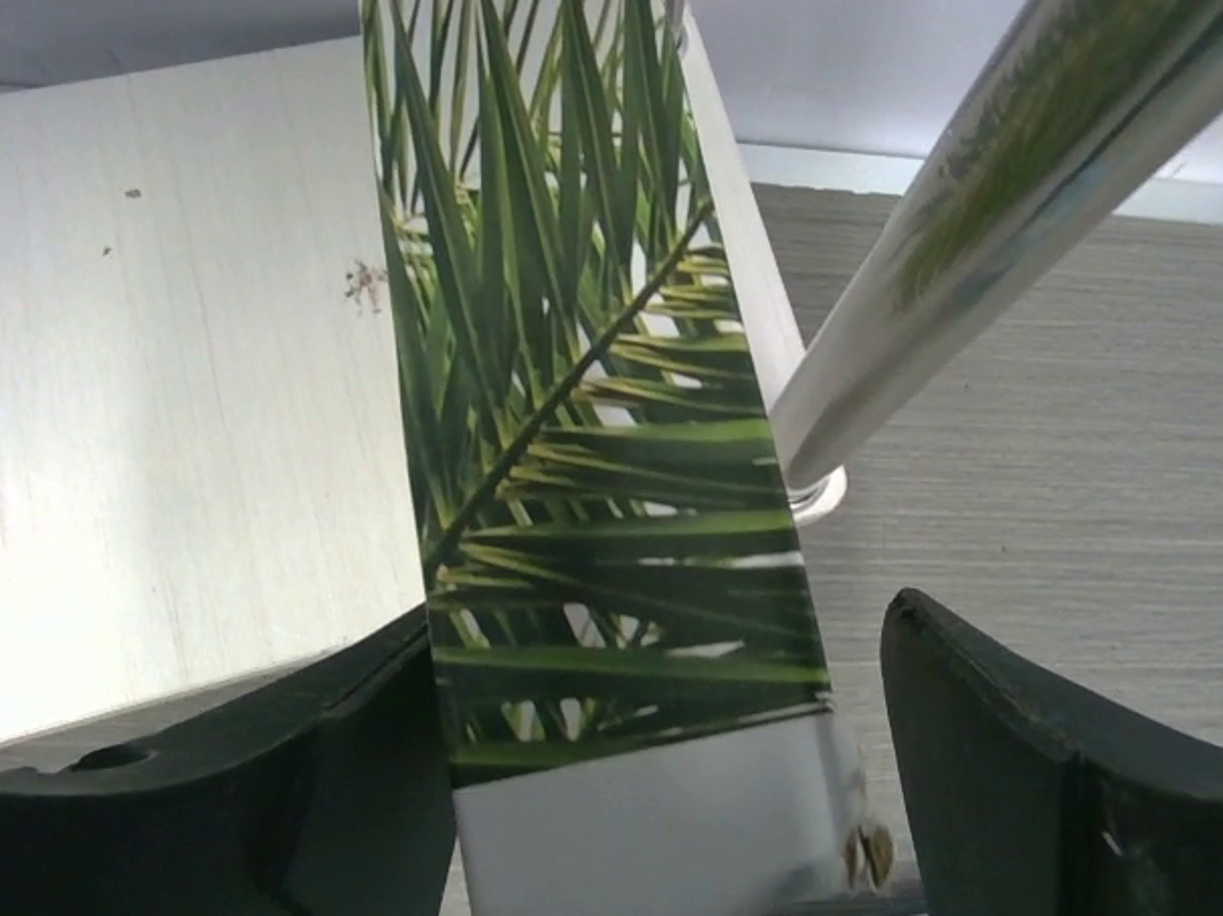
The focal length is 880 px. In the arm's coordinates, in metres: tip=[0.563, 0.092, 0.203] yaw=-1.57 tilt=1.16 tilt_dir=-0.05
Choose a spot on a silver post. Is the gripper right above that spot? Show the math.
Silver post: pixel (1112, 75)
Where the gripper would land: (683, 602)
Gap right in the picture ~ 0.037 m
Gap up in the picture ~ 0.043 m
Picture right, in the arm's axes = (cos(yaw), sin(yaw)) = (cos(-1.57), sin(-1.57)) = (0.001, -1.000)
Picture up, in the arm's axes = (-sin(yaw), cos(yaw)) = (1.000, 0.001)
Move = gap right * picture right + gap up * picture up = 0.037 * (0.001, -1.000) + 0.043 * (1.000, 0.001) = (0.043, -0.037) m
New position = tip + move = (0.563, 0.092) + (0.043, -0.037) = (0.606, 0.055) m
Length of the move = sqrt(0.043**2 + (-0.037)**2) = 0.057 m
Lined up (within 0.02 m)? 0.057 >= 0.02, so no
